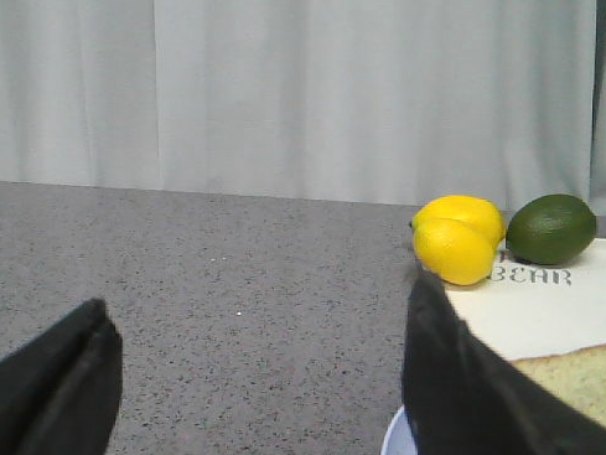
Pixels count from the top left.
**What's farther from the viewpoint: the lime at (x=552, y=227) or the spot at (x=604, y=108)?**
The spot at (x=604, y=108) lies farther out.

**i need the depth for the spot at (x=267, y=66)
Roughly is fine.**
Its depth is about 70 centimetres.

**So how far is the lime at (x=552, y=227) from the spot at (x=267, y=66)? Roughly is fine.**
Around 35 centimetres, point to point.

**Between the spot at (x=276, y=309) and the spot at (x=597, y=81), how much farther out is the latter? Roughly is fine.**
Estimated 16 centimetres.

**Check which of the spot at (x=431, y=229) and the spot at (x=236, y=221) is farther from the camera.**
The spot at (x=236, y=221) lies farther out.

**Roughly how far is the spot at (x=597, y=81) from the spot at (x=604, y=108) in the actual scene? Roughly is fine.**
roughly 3 centimetres

